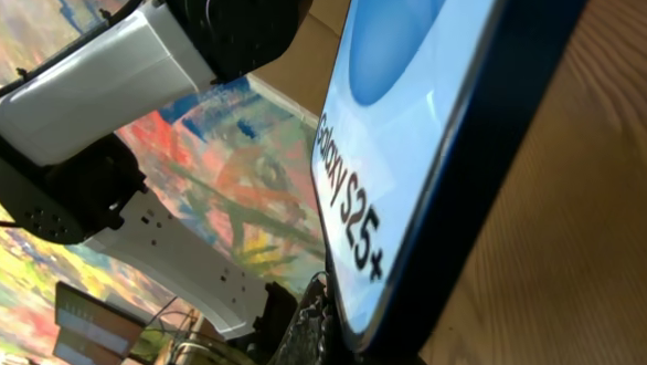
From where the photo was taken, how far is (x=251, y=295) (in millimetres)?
426

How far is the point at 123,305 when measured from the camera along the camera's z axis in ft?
5.37

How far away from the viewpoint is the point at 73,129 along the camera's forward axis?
0.25 meters

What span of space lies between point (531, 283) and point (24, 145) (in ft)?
1.39

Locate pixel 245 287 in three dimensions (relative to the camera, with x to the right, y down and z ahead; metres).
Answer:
(-0.092, 0.123, 0.426)

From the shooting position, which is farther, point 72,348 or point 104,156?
point 72,348

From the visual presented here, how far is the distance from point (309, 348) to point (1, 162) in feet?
1.00

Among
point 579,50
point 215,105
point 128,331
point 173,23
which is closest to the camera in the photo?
point 173,23

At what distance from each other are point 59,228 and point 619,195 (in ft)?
1.52

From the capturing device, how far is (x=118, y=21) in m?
0.20

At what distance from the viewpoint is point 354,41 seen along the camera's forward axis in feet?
0.27

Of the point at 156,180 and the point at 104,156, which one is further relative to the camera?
the point at 156,180

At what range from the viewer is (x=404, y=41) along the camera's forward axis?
0.174ft

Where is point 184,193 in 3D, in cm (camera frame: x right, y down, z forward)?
(-45.9, 3.4, 119.8)

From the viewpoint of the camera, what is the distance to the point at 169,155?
3.630 feet

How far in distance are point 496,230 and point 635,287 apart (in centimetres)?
14.4

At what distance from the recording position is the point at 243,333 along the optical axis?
0.41 m

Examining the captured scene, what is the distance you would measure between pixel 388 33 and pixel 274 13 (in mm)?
138

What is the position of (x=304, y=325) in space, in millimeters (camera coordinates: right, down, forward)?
(-4, 28, 71)

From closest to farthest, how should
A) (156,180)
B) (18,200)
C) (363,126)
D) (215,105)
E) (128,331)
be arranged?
(363,126) < (18,200) < (215,105) < (156,180) < (128,331)

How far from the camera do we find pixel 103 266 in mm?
1488

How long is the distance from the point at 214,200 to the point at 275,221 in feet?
0.70

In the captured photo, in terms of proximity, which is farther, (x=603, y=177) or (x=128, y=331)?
(x=128, y=331)
